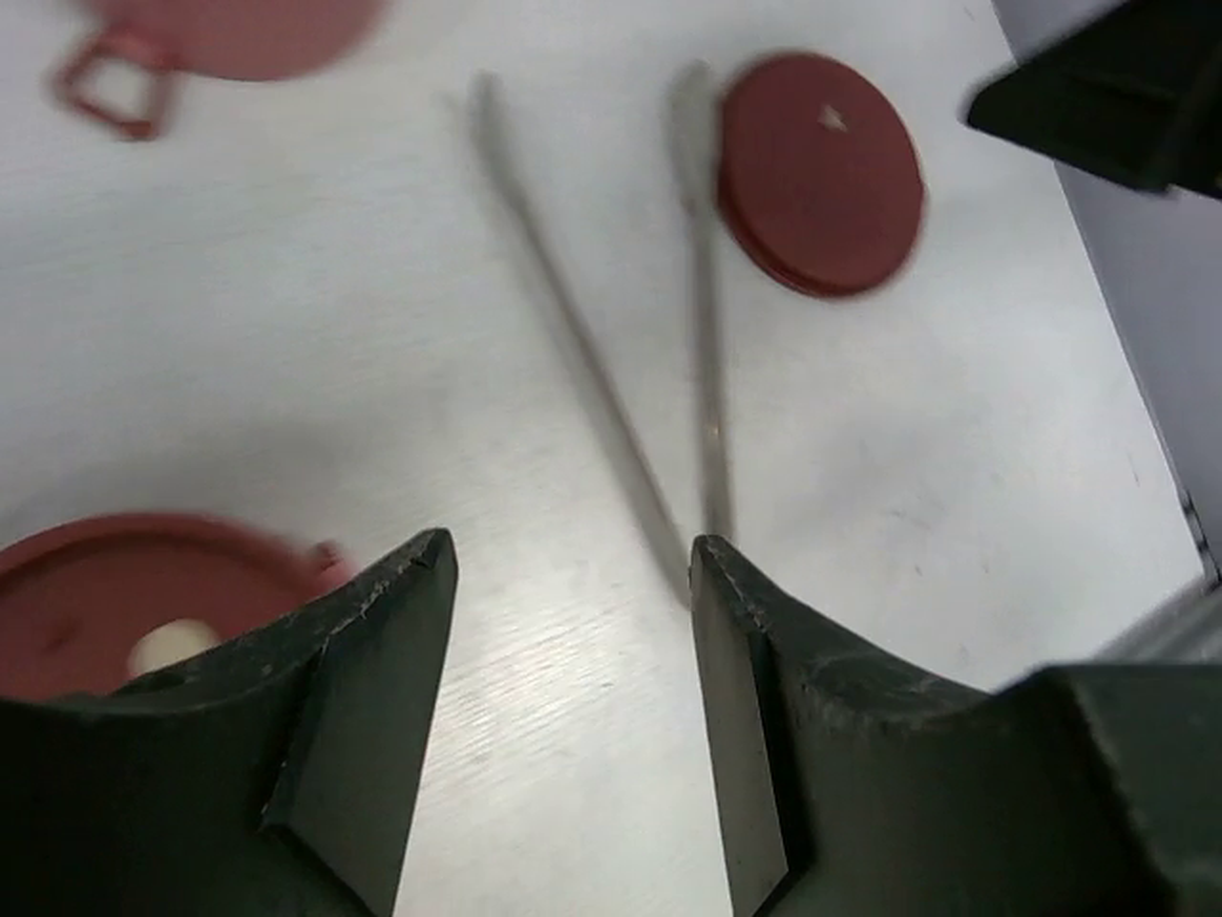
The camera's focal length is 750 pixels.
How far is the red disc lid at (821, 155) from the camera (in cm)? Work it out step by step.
Physical span ~ 13.8 cm
Opposite edges: (821, 56), (821, 295)
Span in the image = 295 - 56 = 239 px
Depth = focal length * physical span / span in the image = 750 * 13.8 / 239 = 43.3 cm
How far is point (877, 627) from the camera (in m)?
0.41
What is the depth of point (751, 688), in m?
0.09
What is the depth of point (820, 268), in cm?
40.3
